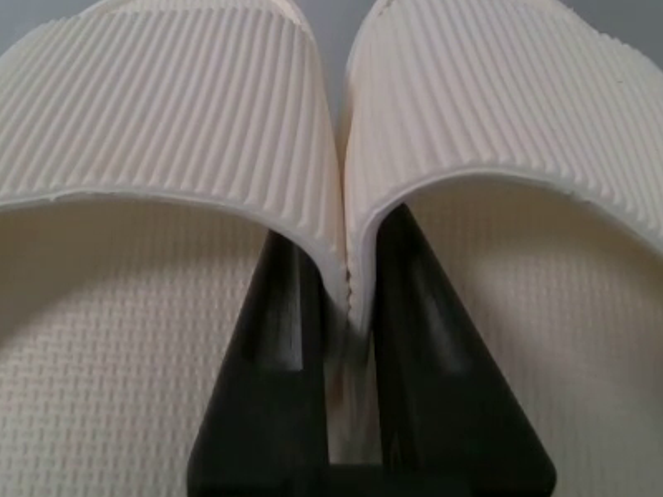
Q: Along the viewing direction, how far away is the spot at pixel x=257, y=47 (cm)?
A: The camera is 13.2 cm from the spot at pixel x=257, y=47.
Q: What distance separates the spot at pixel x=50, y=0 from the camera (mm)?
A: Estimated at 868 mm.
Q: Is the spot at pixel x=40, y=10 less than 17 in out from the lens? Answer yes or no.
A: No.
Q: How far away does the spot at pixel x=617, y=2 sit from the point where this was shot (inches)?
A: I'd estimate 11.7 in.
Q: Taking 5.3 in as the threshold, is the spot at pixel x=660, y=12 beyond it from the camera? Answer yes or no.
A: Yes.
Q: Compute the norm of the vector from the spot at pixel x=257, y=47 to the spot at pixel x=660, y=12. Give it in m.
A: Straight line: 0.257 m.
